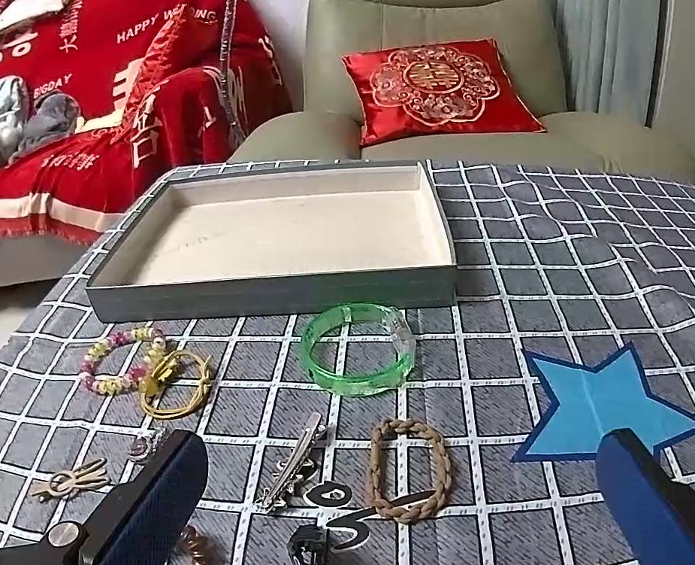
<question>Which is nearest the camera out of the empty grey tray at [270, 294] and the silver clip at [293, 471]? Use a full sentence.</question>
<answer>Looking at the empty grey tray at [270, 294] and the silver clip at [293, 471], what sits nearer the lens is the silver clip.</answer>
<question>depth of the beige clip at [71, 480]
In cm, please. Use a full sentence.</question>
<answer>The camera sees the beige clip at [71, 480] at a depth of 22.5 cm.</answer>
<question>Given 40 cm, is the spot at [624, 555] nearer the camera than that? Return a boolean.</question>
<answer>true</answer>
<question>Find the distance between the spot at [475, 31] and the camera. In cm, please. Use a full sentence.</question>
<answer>Seen from the camera, the spot at [475, 31] lies at a depth of 117.9 cm.</answer>
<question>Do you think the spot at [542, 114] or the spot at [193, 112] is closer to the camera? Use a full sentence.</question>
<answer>Looking at the spot at [542, 114] and the spot at [193, 112], what sits nearer the lens is the spot at [193, 112].</answer>
